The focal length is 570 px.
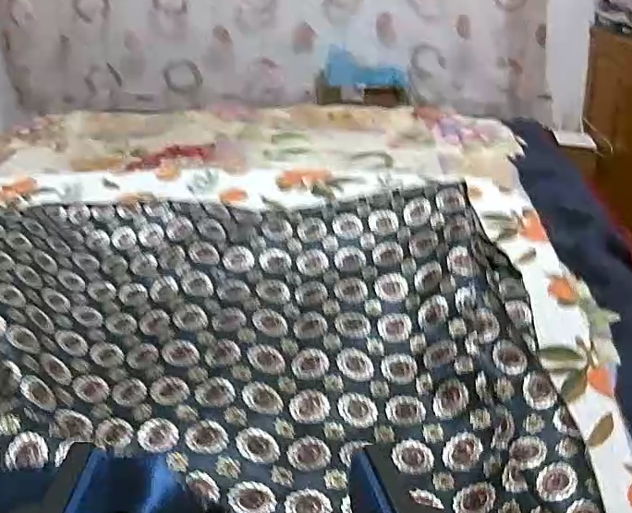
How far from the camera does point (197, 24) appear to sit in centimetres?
192.8

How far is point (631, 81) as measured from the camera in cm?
159.3

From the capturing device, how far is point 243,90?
2.069 meters

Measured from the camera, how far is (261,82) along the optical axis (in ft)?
6.750

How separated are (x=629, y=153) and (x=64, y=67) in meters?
2.041

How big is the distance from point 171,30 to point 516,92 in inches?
51.68

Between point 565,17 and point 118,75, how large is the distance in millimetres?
1713

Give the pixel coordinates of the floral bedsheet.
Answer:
(251, 155)

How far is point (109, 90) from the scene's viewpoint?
204.9 centimetres

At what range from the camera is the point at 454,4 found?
1.897 metres

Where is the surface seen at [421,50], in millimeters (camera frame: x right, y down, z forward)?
(403, -757, 1992)

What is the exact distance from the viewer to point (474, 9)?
1.905m

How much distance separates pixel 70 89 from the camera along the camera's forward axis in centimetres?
203.8

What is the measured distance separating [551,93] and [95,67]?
1.749 m

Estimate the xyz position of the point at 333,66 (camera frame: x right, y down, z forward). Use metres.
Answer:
(0.075, -0.680, 1.984)
